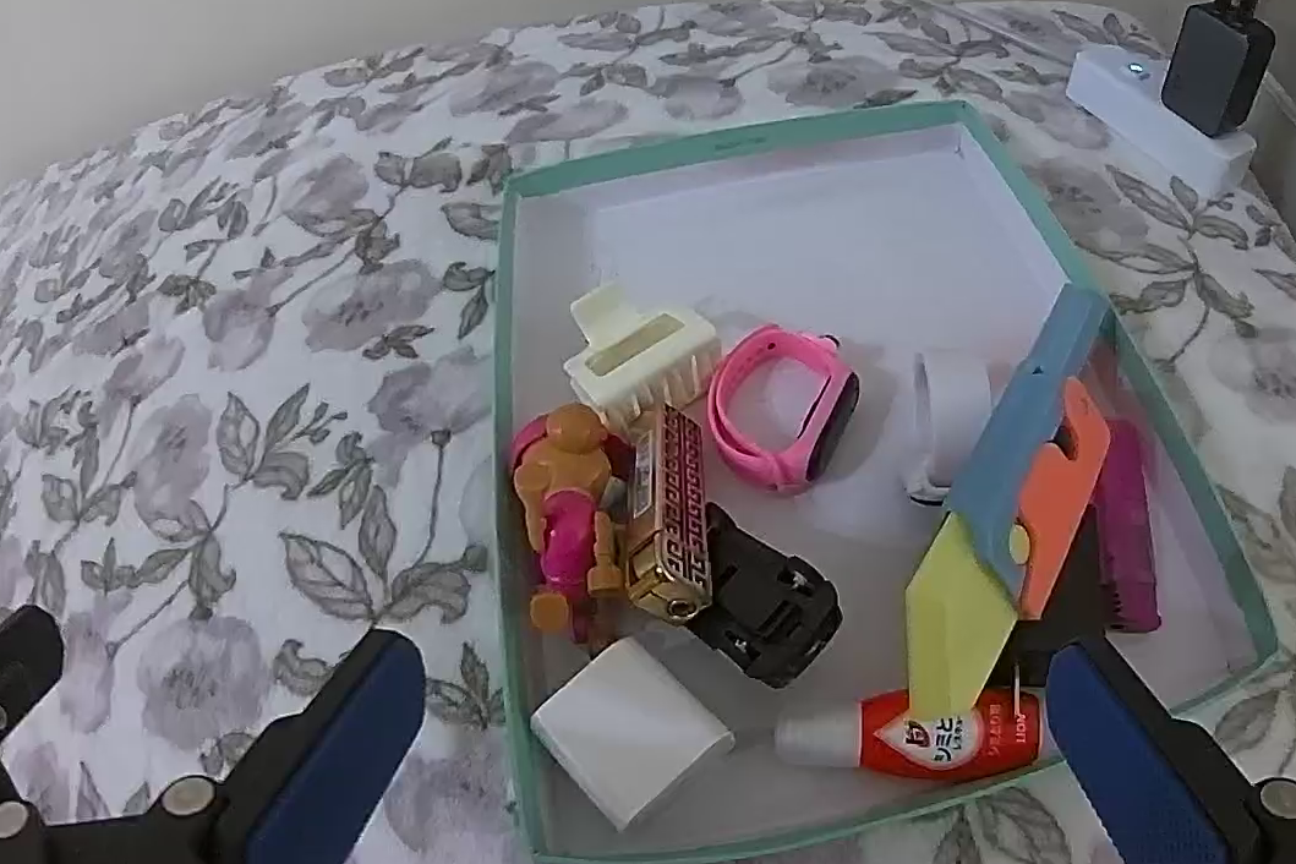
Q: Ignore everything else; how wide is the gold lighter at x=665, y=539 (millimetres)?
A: 23 millimetres.
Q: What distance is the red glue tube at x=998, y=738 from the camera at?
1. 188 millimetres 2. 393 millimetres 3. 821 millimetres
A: 1. 188 millimetres
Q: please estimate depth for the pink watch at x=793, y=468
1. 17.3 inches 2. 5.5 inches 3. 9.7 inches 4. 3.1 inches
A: 3. 9.7 inches
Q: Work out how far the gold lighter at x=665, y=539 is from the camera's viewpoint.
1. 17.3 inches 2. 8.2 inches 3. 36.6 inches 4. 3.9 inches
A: 2. 8.2 inches
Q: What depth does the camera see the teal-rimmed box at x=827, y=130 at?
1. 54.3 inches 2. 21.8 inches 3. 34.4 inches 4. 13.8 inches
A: 4. 13.8 inches
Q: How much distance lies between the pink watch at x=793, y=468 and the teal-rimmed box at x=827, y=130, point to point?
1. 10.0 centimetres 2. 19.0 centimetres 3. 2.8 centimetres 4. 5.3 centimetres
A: 2. 19.0 centimetres
